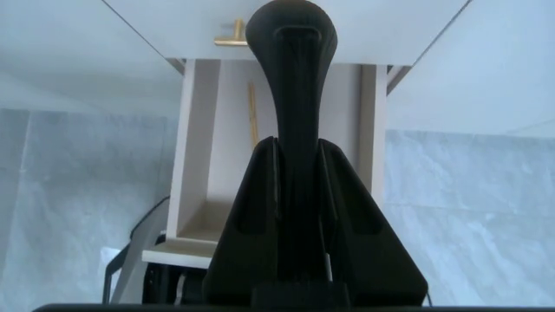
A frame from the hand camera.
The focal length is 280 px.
The thin gold stick located at x=252, y=113 lies at a distance from point x=36, y=260 of about 43 inches.
The open drawer located at x=195, y=173 is at a depth of 22 inches.
The distance from the camera to the thin gold stick located at x=252, y=113 is 25 inches.
The range from the camera to point x=334, y=87 is 25 inches.
Of point x=85, y=49 and point x=60, y=161, nearest the camera position is point x=85, y=49.
Between point x=493, y=211 and point x=238, y=77, the one closer to the camera is point x=238, y=77.
